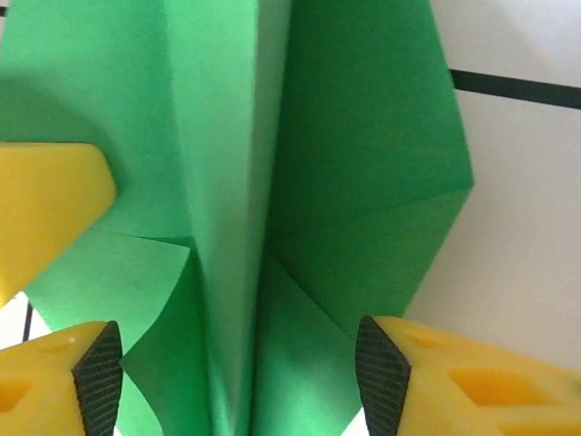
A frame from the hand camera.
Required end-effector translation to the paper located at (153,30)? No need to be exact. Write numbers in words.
Left two centimetres, up five centimetres, forward four centimetres.

